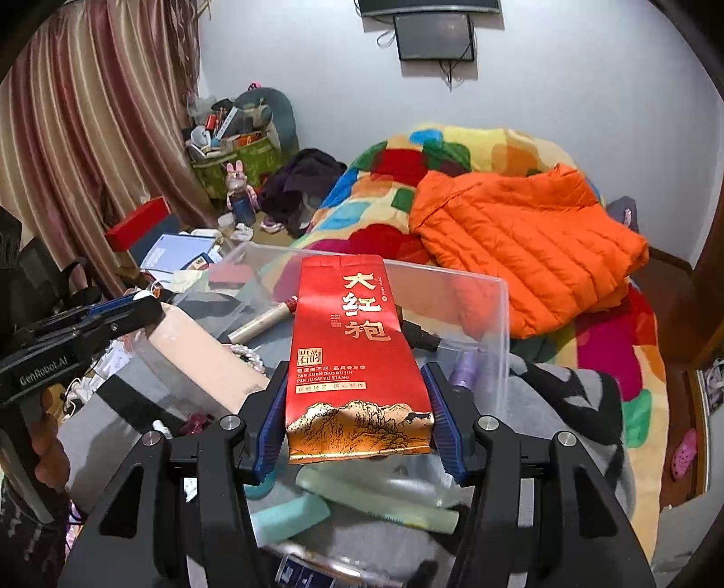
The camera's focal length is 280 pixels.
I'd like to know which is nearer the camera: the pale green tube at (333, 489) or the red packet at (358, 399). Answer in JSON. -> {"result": "red packet"}
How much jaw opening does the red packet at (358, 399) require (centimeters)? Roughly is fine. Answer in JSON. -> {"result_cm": 5}
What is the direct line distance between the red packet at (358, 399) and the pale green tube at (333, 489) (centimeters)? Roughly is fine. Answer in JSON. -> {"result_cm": 10}
